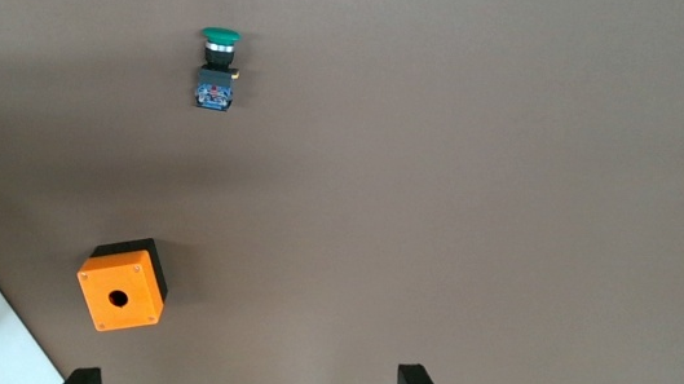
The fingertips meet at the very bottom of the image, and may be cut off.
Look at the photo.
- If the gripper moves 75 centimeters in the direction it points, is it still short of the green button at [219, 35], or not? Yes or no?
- No.
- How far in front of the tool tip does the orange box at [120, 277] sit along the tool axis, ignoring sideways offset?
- Estimated 14.6 inches.
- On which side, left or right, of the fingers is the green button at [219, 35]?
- Left for the green button at [219, 35].
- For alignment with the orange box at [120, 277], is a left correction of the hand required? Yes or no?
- Yes.
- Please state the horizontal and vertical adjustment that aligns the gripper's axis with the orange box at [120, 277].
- The gripper should go 6.4 inches to the left and 3.0 inches down.
